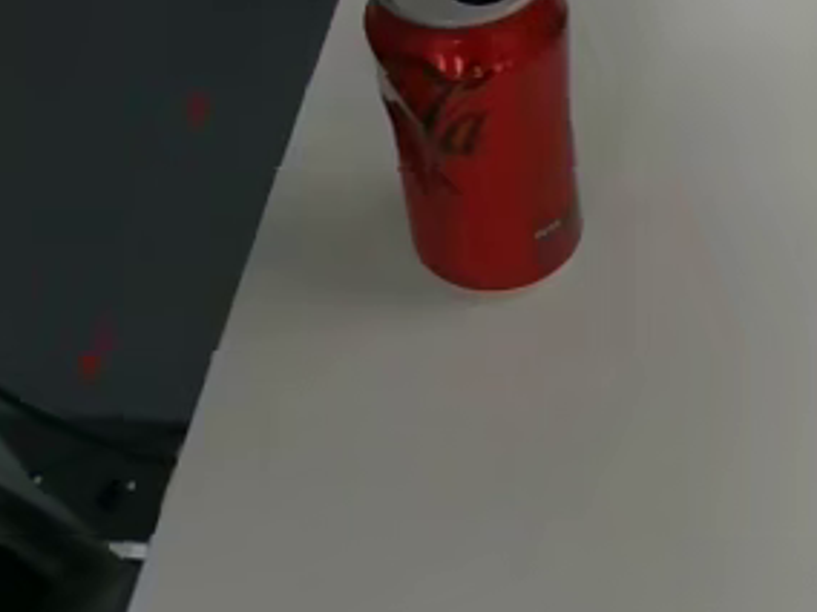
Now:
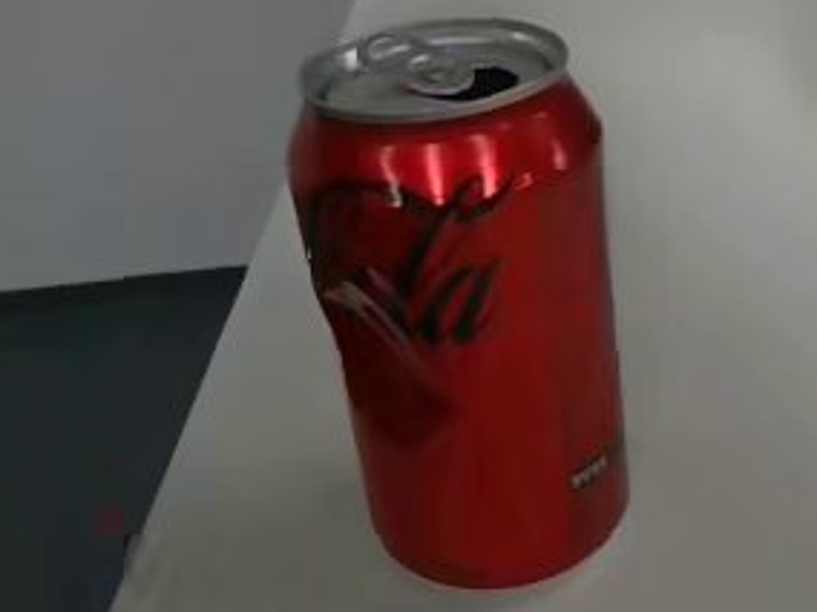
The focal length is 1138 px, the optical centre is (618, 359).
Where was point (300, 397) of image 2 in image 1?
[367, 127]
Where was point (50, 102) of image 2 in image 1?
out of view
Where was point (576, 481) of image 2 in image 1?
[537, 235]
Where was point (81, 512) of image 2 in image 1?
[175, 99]
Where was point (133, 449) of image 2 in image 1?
[222, 43]
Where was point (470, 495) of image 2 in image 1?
[466, 238]
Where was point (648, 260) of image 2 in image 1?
[641, 36]
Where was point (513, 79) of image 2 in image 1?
out of view
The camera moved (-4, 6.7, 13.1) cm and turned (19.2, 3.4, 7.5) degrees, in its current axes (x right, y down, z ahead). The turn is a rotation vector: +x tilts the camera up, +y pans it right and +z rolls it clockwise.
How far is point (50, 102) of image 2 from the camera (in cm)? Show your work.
In image 1: out of view, so can't triangulate
Estimated depth ≈ 190.9 cm
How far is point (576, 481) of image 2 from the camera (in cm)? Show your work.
In image 1: (537, 235)
Lens distortion: small
With the camera's turn undone = (537, 235) rotated by (-19.2, -3.4, -7.5) degrees = (475, 638)
Parallax in y = 638 - 481 = 157 px
Pixels from centre = 638 - 359 = 279 px
Depth = (focal length × move down - pixels from centre × move ahead) / parallax = (1138 × 6.7 - 279 × 13.1) / 157 = (7624.6 - 3654.9) / 157 = 3969.7 / 157 = 25.3 cm
